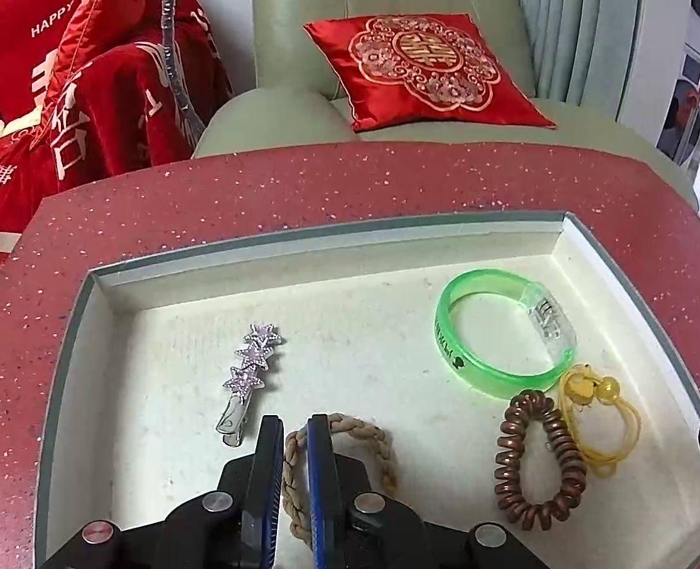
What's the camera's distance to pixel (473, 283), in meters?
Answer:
Maybe 0.207 m.
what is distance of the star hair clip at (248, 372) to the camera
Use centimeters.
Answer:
Estimated at 16.2 cm.
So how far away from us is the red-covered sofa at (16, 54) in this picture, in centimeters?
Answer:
About 72.8 cm.
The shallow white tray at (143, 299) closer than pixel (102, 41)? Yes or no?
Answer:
Yes
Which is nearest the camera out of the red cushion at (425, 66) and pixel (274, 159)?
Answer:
It looks like pixel (274, 159) is nearer.
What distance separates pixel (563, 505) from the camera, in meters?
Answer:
0.110 m, roughly.
